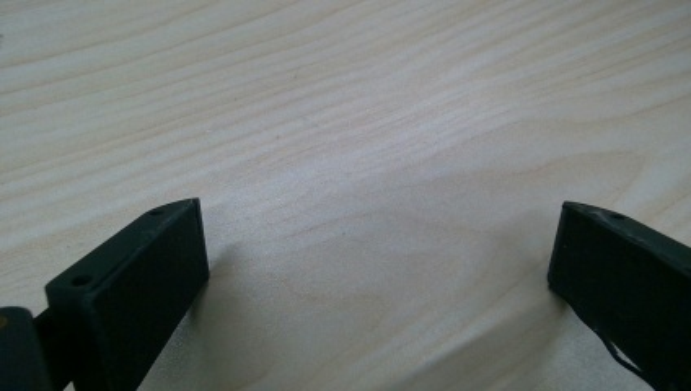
### Out of point column 369, row 294 and point column 654, row 33, which one is the farther away? Tell me briefly.
Point column 654, row 33.

### Out of point column 605, row 357 and point column 375, row 150, which one is the farther away? Tell me briefly.
Point column 375, row 150.

### Out of point column 390, row 142 and point column 602, row 258, which one is the farther away? Tell me briefly.
Point column 390, row 142.

### Estimate the camera's range to point column 28, row 139. Tell me briefly.
0.120 meters or so.

### If I drew a straight line from point column 605, row 357 to point column 602, row 258, how long would it be? Tell me briefly.
0.035 meters or so.

### In three-dimensional space, how far apart are point column 369, row 294 and point column 390, row 142? Tell me briefly.
Approximately 0.049 meters.

